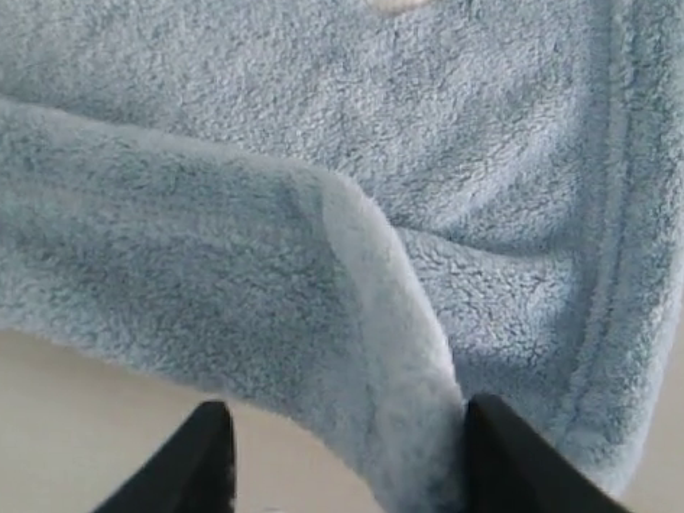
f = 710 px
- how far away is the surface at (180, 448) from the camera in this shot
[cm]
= 9.7
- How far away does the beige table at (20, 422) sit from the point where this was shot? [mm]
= 241
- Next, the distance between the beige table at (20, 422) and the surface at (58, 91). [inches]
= 4.4
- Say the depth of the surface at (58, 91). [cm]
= 21.0
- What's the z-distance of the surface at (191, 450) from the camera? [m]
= 0.096
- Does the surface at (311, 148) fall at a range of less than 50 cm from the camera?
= Yes.
